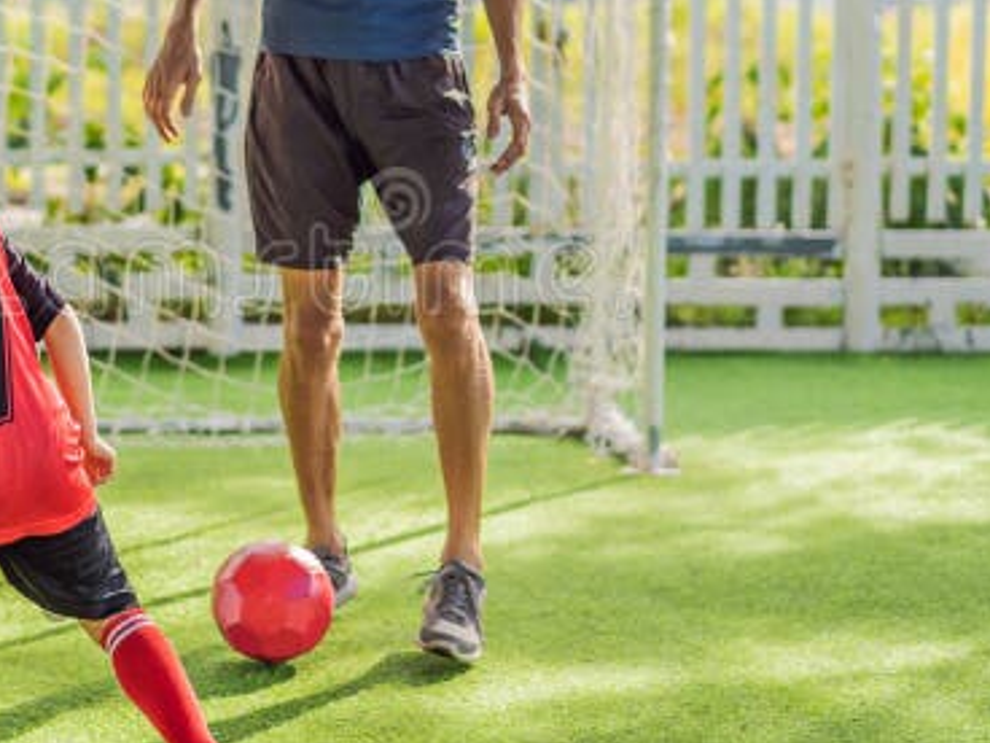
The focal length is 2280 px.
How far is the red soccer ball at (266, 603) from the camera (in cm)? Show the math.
Edge pixels: (211, 602), (335, 602)
Real size: about 19.5 cm
Size in pixels = 335 - 211 = 124 px
Distance = focal length * real size / size in pixels = 2280 * 19.5 / 124 = 358.5 cm
